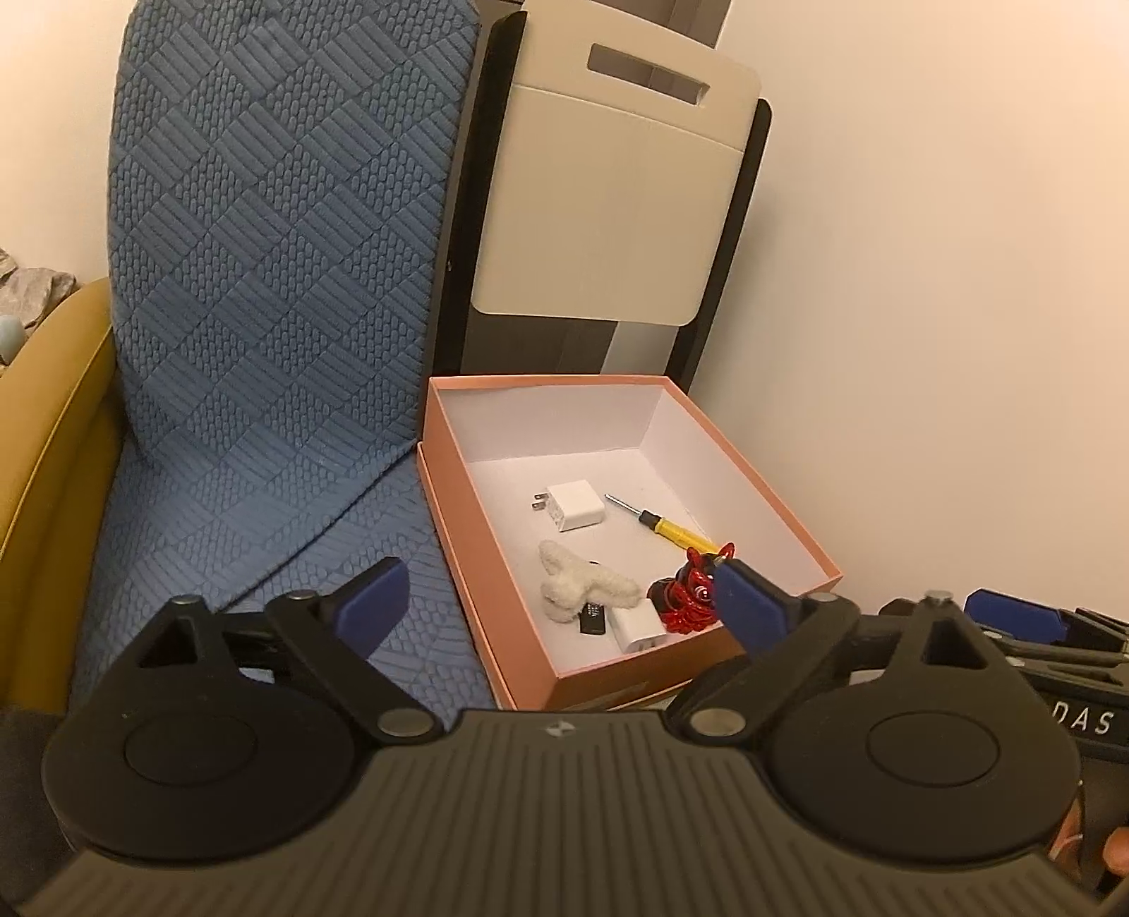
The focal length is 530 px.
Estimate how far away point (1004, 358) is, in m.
0.441
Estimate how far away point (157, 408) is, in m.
0.453
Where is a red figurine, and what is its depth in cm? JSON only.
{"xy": [686, 596], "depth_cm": 50.0}
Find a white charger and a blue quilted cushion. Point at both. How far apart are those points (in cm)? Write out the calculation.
White charger: pixel (576, 504), depth ≈ 59.5 cm
Blue quilted cushion: pixel (269, 283), depth ≈ 45.9 cm
Offset in the image plane ≈ 38.7 cm
Depth offset = 59.5 - 45.9 = 13.6 cm
Straight-line distance = sqrt(offset in the image plane^2 + depth offset^2) = sqrt(38.7^2 + 13.6^2) = 41.0 cm
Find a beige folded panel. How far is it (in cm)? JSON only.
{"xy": [608, 198], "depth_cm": 54.2}
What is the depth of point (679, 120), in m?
0.516
